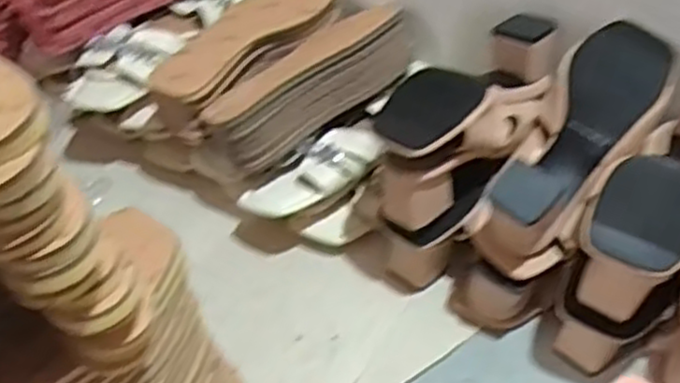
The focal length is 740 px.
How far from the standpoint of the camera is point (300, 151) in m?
0.75

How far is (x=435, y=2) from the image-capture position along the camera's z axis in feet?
2.74

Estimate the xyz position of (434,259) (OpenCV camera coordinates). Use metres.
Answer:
(0.091, 0.066, 0.709)

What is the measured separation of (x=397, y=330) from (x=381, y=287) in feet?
0.16

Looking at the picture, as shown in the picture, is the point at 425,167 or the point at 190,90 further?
the point at 190,90

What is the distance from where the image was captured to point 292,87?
721 mm

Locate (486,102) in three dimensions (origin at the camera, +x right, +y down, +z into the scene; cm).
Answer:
(12.4, -7.4, 62.5)

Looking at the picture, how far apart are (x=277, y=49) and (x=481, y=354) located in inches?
14.47

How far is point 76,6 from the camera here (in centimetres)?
79.3

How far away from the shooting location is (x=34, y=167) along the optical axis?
320 millimetres

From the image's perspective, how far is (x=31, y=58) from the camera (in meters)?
0.90

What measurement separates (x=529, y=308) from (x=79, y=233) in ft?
1.46

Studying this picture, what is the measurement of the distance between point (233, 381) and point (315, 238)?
0.18 meters

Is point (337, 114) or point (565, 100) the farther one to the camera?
point (337, 114)

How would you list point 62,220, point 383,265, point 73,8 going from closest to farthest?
point 62,220
point 383,265
point 73,8

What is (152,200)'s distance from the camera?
800mm

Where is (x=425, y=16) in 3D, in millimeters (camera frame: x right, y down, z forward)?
(96, -195, 841)

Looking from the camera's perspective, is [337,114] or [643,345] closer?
[643,345]

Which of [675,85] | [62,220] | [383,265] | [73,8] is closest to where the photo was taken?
[62,220]

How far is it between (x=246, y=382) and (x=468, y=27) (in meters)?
0.46

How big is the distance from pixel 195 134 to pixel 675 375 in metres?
0.49

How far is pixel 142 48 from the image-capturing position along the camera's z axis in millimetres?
834

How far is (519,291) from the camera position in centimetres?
61.8
